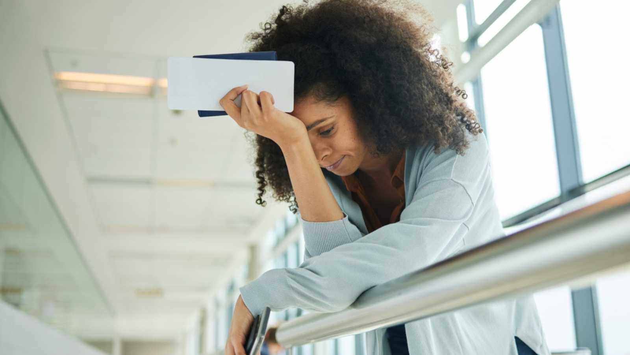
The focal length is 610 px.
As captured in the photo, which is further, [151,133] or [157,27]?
[151,133]

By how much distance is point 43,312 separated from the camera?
6125 mm

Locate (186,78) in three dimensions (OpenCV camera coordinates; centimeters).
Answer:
(-24, -19, 116)

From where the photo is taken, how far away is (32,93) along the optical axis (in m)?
5.86

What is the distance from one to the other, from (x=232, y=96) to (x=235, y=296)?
1218 cm

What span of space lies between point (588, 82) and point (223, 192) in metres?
5.76

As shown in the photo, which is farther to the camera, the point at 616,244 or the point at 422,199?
the point at 422,199

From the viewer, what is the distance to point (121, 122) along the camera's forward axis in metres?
6.39

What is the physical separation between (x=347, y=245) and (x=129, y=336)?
26225mm

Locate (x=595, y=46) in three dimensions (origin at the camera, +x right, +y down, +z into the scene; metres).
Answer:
(1.53, -0.71, 3.32)

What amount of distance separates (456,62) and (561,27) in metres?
1.15

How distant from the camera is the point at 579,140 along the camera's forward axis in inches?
136

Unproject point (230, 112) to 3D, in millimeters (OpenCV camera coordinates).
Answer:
(-164, -127, 1190)

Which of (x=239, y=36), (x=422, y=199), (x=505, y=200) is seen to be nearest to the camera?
(x=422, y=199)

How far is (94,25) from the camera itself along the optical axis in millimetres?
4777

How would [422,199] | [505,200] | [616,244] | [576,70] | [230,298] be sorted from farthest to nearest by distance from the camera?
[230,298], [505,200], [576,70], [422,199], [616,244]

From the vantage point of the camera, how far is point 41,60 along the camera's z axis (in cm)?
529

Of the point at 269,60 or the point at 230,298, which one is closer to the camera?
the point at 269,60

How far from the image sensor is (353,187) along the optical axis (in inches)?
55.4

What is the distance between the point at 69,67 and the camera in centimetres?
542

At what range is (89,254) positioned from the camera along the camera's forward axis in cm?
1161

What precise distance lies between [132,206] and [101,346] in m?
3.92

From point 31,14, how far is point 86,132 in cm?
213
